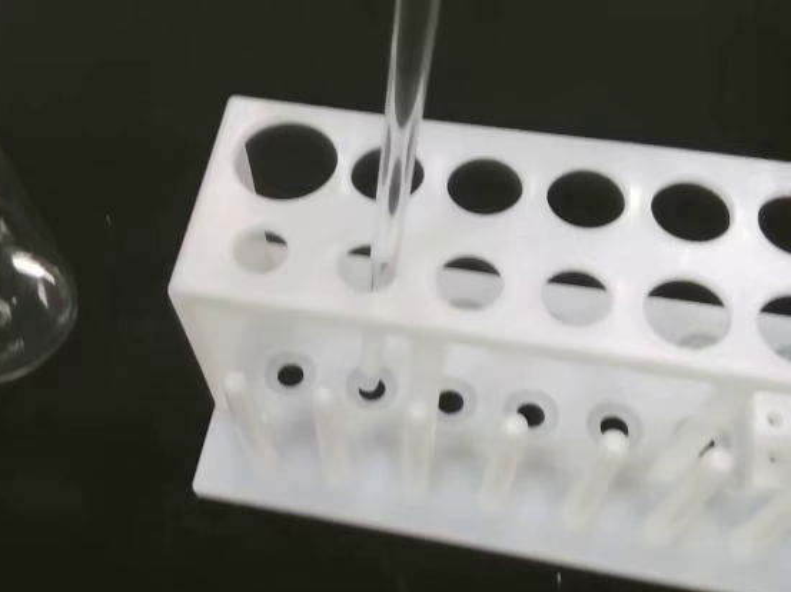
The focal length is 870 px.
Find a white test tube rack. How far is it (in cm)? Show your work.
Pixel: (595, 421)
Edge pixels: (467, 545), (517, 132)
Apparent size = sqrt((517 - 467)^2 + (545 - 132)^2) = 416 px
Physical size ≈ 13.3 cm
Distance = focal length * physical size / apparent size = 870 * 13.3 / 416 = 27.8 cm
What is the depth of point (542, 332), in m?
0.23
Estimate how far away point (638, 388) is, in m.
0.31
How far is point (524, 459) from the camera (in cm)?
29.9
